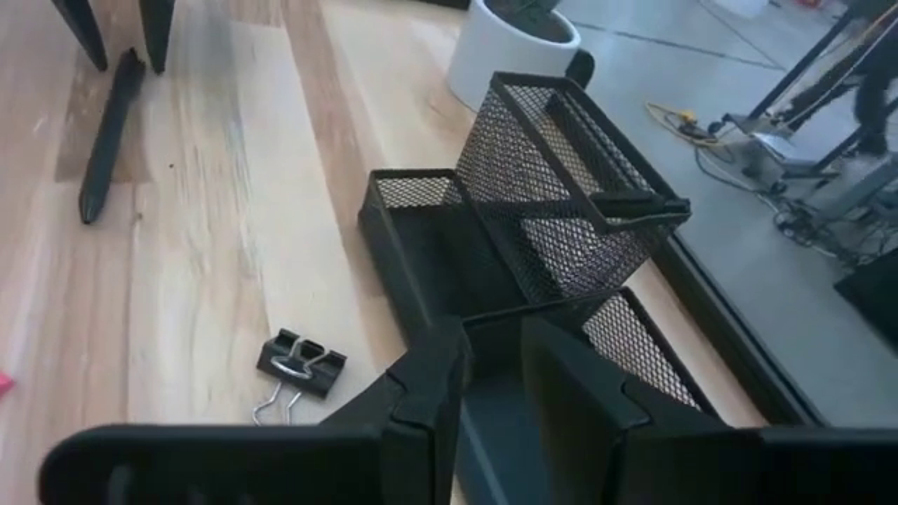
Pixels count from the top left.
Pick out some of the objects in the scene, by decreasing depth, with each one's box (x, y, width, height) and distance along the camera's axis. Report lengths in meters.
- white mug: [448, 0, 133, 111]; 0.354 m
- black pen: [79, 48, 67, 176]; 0.276 m
- black mesh desk organizer: [359, 73, 331, 262]; 0.205 m
- black binder clip: [253, 328, 94, 97]; 0.187 m

